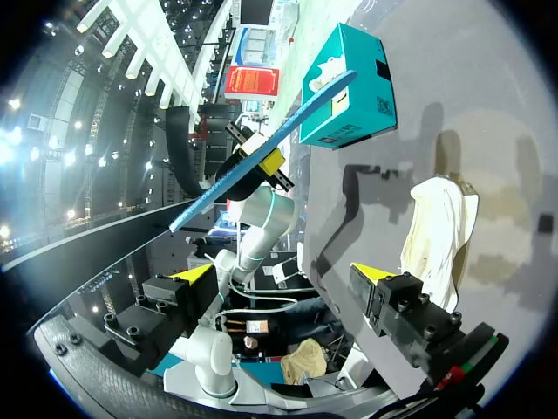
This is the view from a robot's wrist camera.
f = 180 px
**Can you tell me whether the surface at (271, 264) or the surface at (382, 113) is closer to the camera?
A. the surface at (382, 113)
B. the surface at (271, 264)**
A

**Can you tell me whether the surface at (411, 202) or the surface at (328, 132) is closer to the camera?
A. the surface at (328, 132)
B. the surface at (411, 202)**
B

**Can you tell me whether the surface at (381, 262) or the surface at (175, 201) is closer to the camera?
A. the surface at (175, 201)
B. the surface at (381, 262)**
B

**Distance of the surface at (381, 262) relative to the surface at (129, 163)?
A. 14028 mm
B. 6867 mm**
B

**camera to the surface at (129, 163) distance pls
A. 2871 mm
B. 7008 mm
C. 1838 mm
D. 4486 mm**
D

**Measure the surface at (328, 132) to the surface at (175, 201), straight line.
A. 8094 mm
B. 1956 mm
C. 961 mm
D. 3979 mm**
A

